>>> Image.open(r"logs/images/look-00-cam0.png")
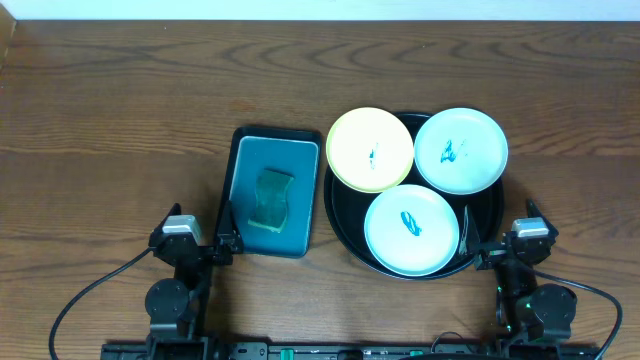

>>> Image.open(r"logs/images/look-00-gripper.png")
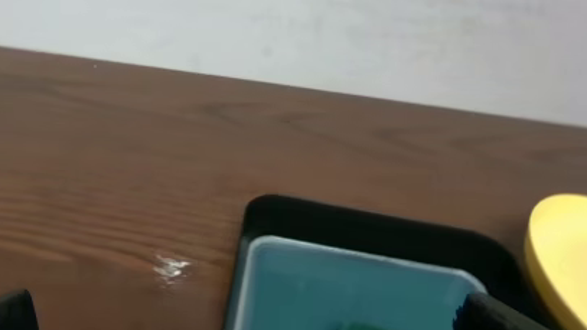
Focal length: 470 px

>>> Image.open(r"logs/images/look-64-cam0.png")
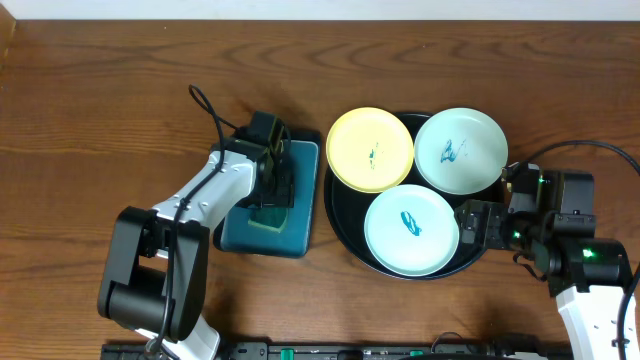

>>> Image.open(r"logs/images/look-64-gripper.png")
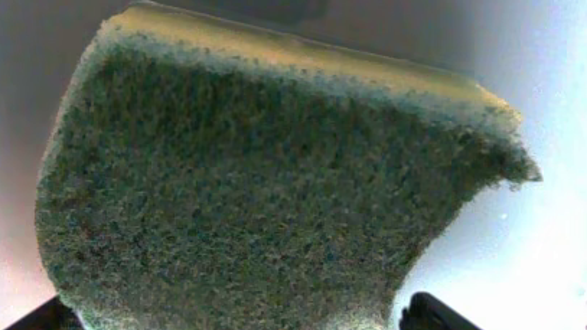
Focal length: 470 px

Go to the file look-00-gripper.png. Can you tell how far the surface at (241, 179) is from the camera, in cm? 42.0 cm
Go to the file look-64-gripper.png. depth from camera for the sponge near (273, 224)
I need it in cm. 7.4 cm
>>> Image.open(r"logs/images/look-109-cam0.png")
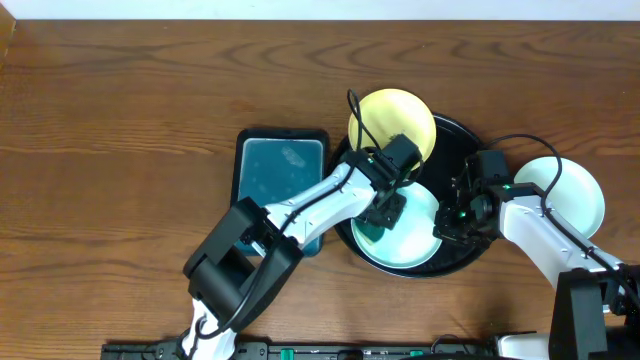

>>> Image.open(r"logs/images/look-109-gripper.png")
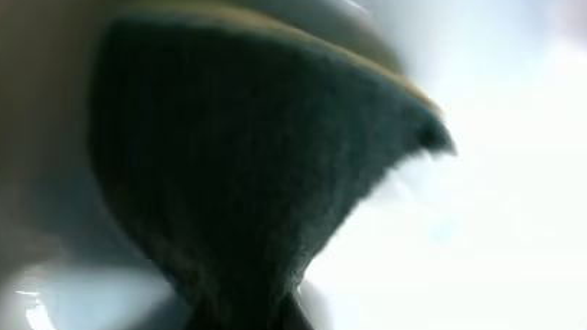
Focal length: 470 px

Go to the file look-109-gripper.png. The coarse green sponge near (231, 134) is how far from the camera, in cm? 9.3 cm
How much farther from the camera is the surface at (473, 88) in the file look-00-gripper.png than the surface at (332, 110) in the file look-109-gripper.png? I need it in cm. 51.8 cm
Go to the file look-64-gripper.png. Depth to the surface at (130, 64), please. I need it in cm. 6.0 cm
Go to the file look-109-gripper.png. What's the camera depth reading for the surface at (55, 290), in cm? 10.1 cm
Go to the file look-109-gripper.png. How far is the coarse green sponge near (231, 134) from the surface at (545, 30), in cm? 7.2 cm
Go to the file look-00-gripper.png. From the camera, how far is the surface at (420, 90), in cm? 61.6 cm
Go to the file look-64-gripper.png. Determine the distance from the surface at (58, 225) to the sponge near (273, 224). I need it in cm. 3.3 cm
